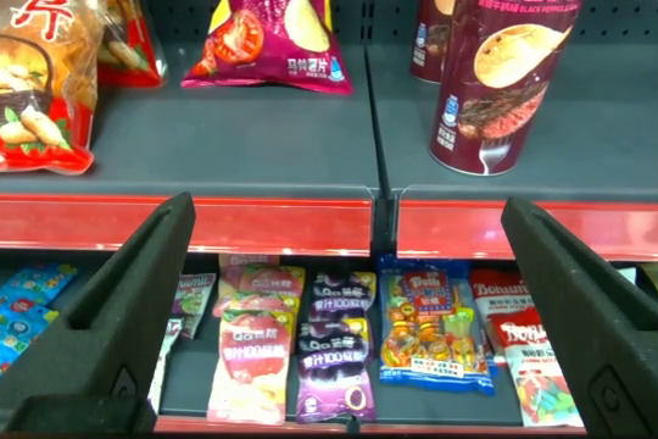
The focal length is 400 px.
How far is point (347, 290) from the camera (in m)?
0.675
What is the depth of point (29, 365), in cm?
6.7
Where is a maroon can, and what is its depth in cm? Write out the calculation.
Pixel: (509, 32)
Edges: (445, 72), (547, 91)
Size in pixels = sqrt((547 - 445)^2 + (91 - 72)^2) = 104 px
True size: about 6.4 cm
Depth = focal length * true size / size in pixels = 400 * 6.4 / 104 = 24.6 cm
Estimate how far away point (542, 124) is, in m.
0.329
